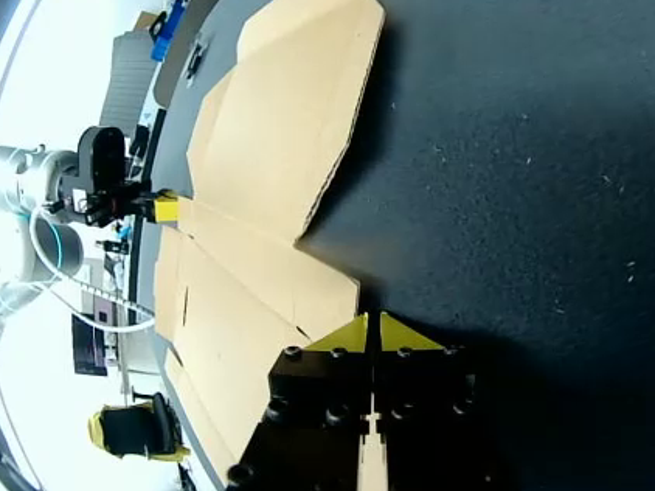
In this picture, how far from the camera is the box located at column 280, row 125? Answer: Around 17.3 cm.
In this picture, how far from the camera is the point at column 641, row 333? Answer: Around 4.6 cm.
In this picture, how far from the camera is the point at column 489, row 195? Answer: Around 8.2 cm.
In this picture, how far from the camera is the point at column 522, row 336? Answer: Around 7.1 cm.
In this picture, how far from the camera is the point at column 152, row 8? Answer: Around 233.0 cm.
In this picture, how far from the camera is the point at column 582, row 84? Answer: Around 5.9 cm.
